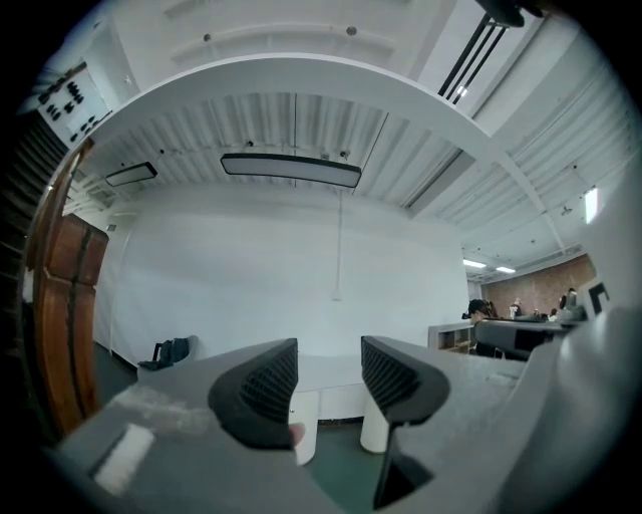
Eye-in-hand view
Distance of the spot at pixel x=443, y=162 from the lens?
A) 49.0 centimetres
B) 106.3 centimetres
B
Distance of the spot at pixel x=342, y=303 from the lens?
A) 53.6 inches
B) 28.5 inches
A
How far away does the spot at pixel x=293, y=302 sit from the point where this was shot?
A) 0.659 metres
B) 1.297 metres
B
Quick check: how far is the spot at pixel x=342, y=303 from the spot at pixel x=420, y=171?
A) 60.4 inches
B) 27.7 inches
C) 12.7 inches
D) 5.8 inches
A
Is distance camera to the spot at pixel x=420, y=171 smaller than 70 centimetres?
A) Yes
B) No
B
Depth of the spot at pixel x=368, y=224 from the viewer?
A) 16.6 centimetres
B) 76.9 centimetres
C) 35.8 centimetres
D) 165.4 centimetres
D
